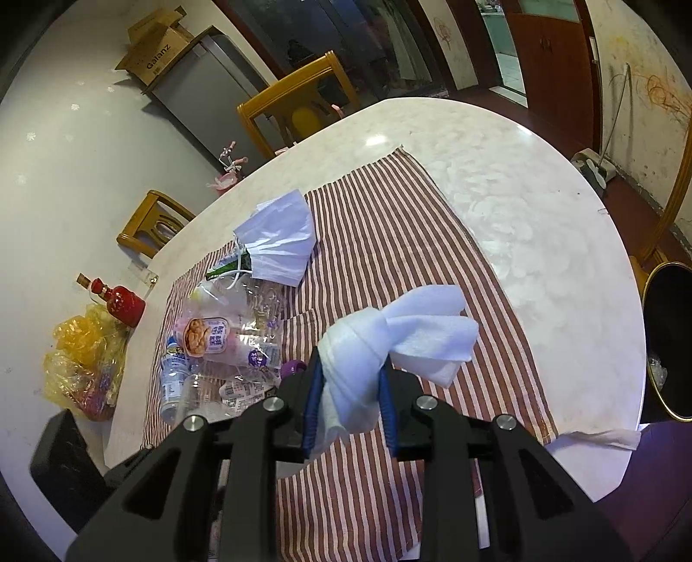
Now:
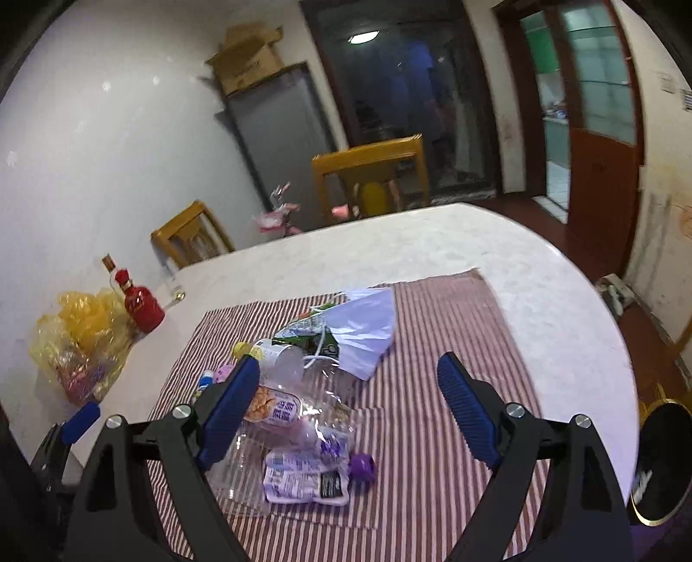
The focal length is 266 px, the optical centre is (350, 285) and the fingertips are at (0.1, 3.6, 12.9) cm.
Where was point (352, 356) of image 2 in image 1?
[269, 264]
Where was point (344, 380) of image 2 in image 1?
[271, 291]
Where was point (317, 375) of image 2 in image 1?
[248, 296]
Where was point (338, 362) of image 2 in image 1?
[252, 272]
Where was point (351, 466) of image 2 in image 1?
[282, 374]
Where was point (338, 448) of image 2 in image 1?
[264, 358]
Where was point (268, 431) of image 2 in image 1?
[214, 362]
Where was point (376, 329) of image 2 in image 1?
[295, 232]
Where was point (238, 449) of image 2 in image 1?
[195, 388]
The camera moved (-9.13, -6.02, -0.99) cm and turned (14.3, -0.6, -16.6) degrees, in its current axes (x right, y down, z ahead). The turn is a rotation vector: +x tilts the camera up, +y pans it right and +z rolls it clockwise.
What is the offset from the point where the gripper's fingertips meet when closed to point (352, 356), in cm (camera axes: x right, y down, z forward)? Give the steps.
In image 1: (269, 264)
Lens distortion: small
With the camera's turn undone = (269, 264) rotated by (-14.3, 0.6, 16.6) degrees = (272, 308)
Shift in x = 272 - 352 = -80 px
Pixels from centre = 272 - 350 = -78 px
Depth = (focal length * move right - pixels from centre * move ahead) / shift = (266 * (-9.13) - (-78) * (-0.99)) / (-80) = (-2428.58 - 77.22) / (-80) = -2505.8 / (-80) = 31.3 cm
Right of the camera ≈ 0.2 cm
Down from the camera ≈ 8.6 cm
From the fingertips = (right, down, depth) - fingertips = (0.2, 8.6, 31.3) - (0.1, 3.6, 12.9) = (0.1, 5.0, 18.4) cm
Is that point where the fingertips would close? no
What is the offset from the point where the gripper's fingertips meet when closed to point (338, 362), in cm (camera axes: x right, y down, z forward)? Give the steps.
In image 1: (252, 272)
Lens distortion: small
With the camera's turn undone = (252, 272) rotated by (-14.3, 0.6, 16.6) degrees = (253, 311)
Shift in x = 253 - 338 = -85 px
Pixels from centre = 253 - 350 = -97 px
Depth = (focal length * move right - pixels from centre * move ahead) / shift = (266 * (-9.13) - (-97) * (-0.99)) / (-85) = (-2428.58 - 96.03) / (-85) = -2524.61 / (-85) = 29.7 cm
Right of the camera ≈ -1.4 cm
Down from the camera ≈ 8.9 cm
From the fingertips = (right, down, depth) - fingertips = (-1.4, 8.9, 29.7) - (0.1, 3.6, 12.9) = (-1.5, 5.3, 16.8) cm
Is that point where the fingertips would close? no
